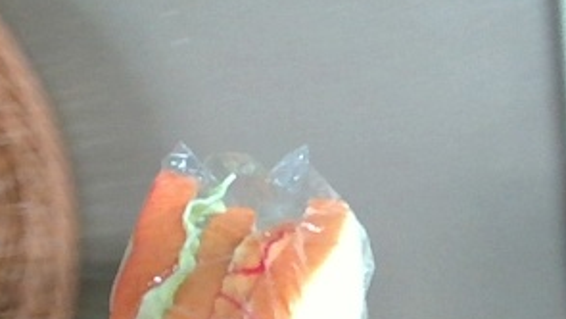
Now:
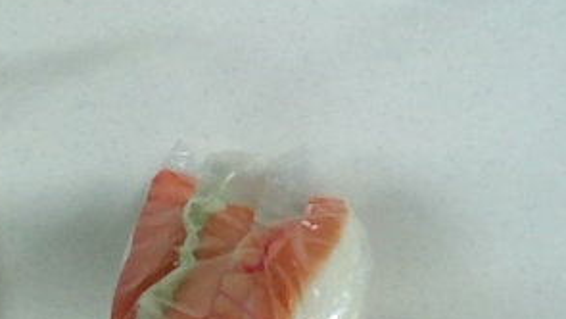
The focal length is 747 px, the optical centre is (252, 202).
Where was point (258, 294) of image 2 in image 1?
moved
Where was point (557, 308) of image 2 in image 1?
out of view
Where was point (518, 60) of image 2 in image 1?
out of view
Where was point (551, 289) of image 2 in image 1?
out of view
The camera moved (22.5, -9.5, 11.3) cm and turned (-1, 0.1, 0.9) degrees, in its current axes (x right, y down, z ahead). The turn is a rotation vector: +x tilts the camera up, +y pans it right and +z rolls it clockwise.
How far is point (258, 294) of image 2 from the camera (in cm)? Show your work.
Match in image 1: it moved, so can't triangulate
Depth by eye ≈ 15.9 cm
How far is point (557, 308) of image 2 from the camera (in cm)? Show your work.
Match in image 1: out of view, so can't triangulate
Depth by eye ≈ 20.8 cm
